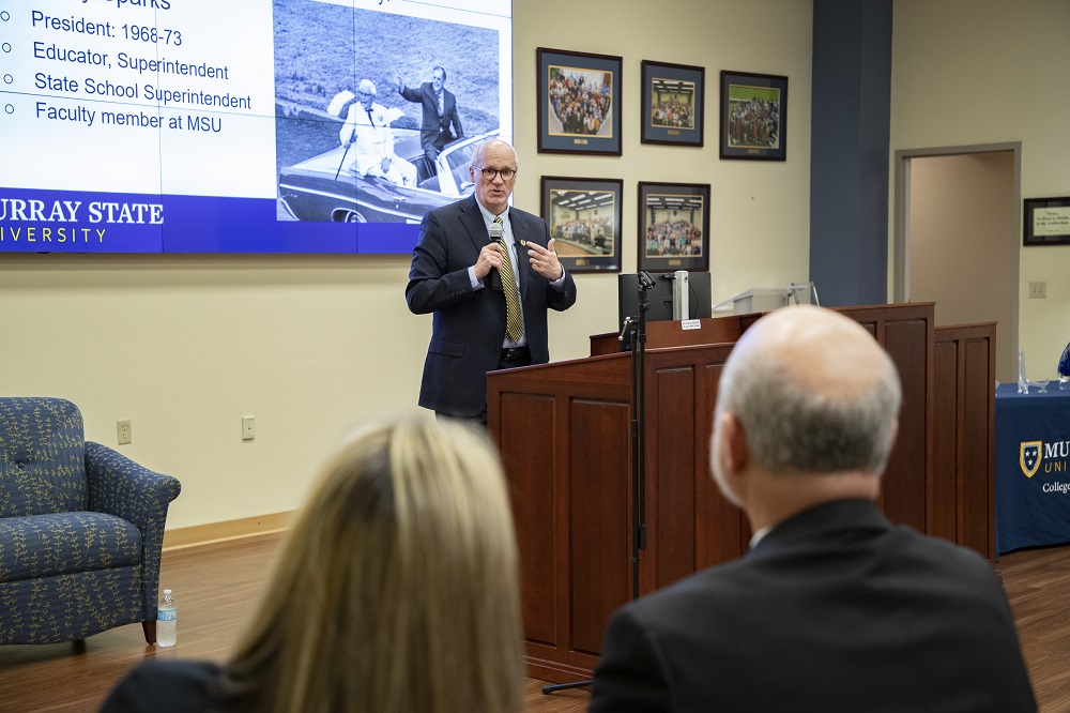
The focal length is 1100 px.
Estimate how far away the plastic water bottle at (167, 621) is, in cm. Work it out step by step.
Endpoints: (167, 589), (166, 647)
Physical span ≈ 21.5 cm
Apparent span = √((167 − 166)² + (647 − 589)²) = 58 px
Distance from the camera = focal length × physical span ÷ apparent span = 1100 × 21.5 ÷ 58 = 407.8 cm
